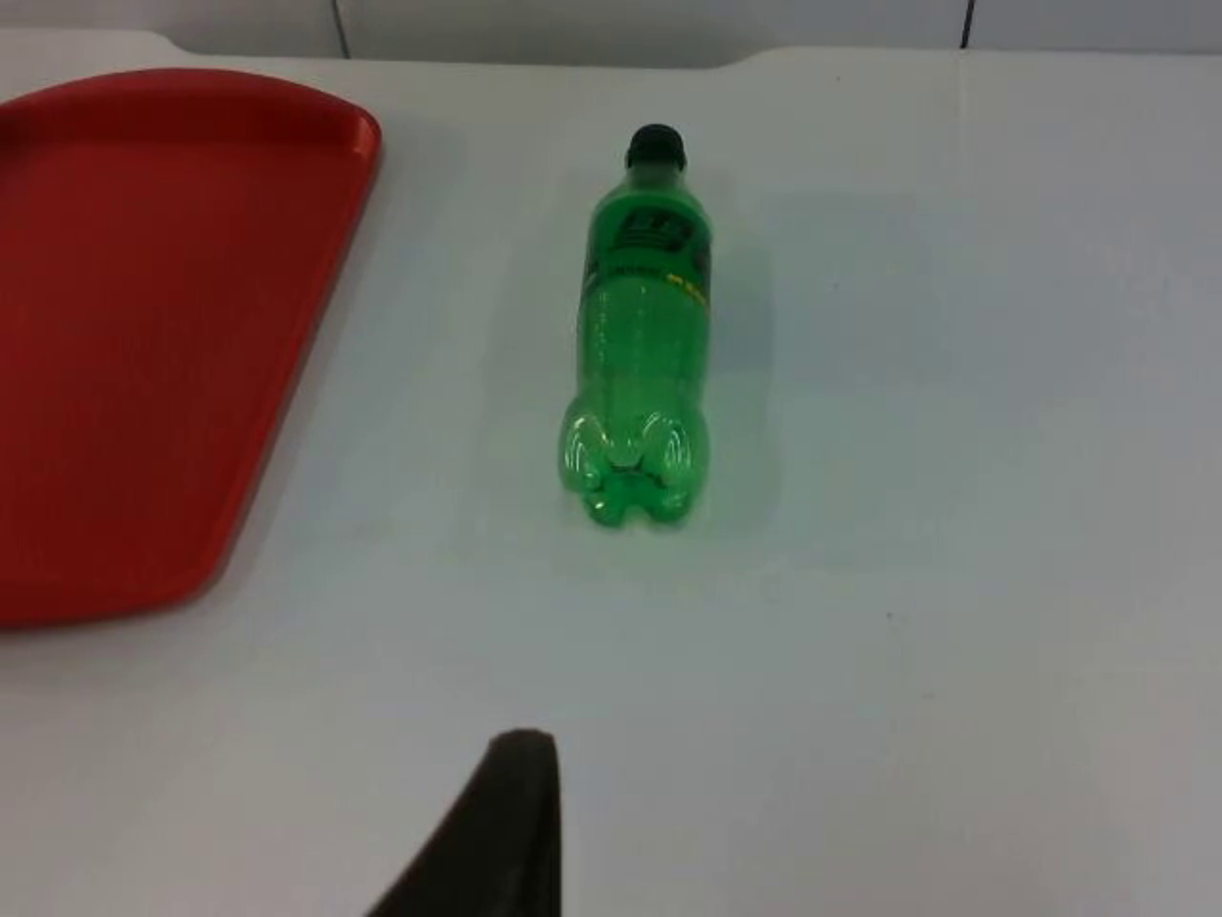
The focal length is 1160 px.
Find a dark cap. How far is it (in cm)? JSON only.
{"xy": [655, 144], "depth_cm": 59.0}
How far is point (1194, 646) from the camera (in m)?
0.44
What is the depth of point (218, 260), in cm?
61.9
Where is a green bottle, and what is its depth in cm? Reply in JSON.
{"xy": [634, 438], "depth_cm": 45.4}
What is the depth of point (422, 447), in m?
0.53
